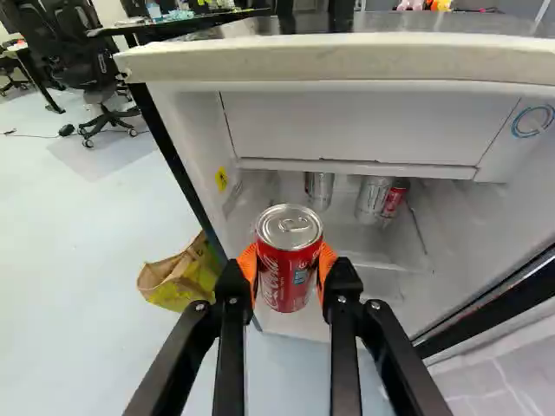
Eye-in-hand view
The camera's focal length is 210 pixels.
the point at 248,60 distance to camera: 152 millimetres
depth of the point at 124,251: 1014 millimetres
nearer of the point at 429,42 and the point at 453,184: The point at 429,42
